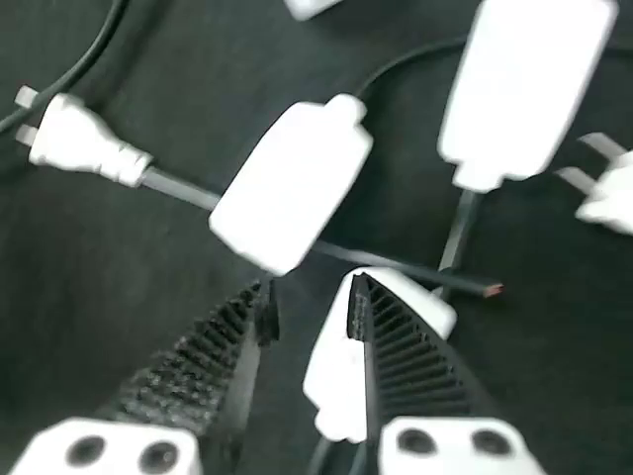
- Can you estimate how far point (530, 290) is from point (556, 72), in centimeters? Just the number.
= 6.8
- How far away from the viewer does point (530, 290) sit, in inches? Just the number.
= 5.8
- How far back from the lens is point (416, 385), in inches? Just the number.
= 3.5
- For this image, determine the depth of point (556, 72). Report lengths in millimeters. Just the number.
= 120
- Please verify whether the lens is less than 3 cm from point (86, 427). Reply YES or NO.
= NO
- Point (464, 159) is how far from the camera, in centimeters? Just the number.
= 13.8
